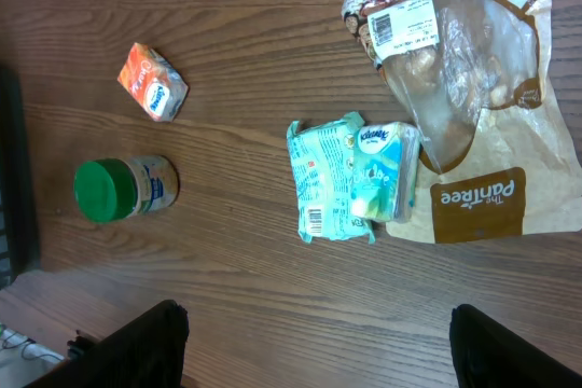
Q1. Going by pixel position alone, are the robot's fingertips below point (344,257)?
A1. yes

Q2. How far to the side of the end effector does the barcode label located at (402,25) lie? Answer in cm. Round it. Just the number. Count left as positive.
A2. -6

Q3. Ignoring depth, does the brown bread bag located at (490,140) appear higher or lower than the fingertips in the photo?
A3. higher

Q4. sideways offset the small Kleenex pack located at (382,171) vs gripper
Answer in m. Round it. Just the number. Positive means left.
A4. -0.04

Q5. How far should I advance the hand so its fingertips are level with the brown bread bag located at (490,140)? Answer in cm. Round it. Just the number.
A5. 18

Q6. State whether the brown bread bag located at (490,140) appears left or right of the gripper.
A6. right

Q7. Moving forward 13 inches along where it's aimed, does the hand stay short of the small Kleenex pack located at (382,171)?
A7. no

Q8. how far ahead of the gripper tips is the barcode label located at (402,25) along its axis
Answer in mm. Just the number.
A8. 215

